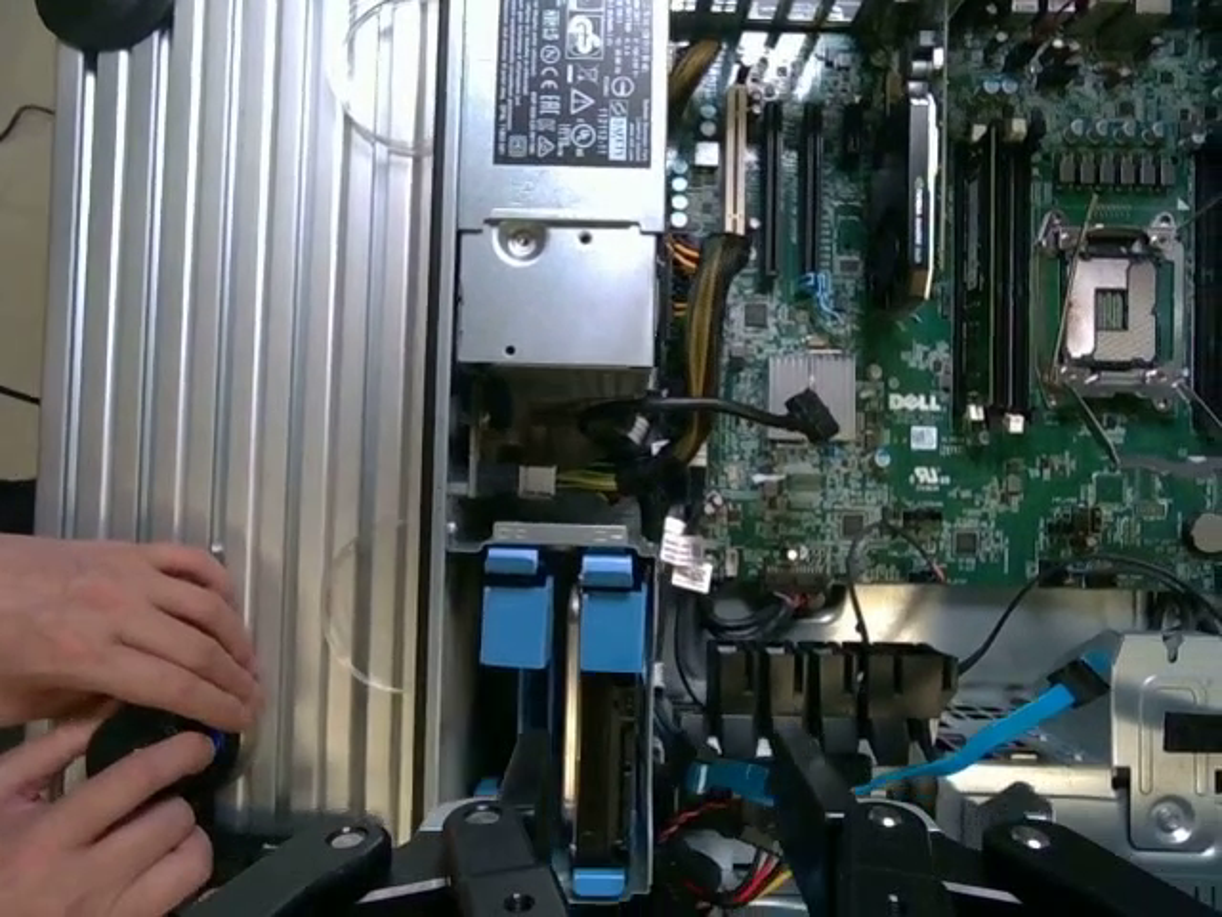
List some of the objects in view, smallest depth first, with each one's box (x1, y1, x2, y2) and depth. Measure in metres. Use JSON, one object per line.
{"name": "black cable connector", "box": [1048, 659, 1111, 709], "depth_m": 0.268}
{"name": "blue cable", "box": [853, 684, 1077, 795], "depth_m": 0.269}
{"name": "black cable connector", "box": [785, 388, 840, 443], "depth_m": 0.326}
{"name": "green motherboard", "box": [701, 27, 1222, 588], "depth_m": 0.386}

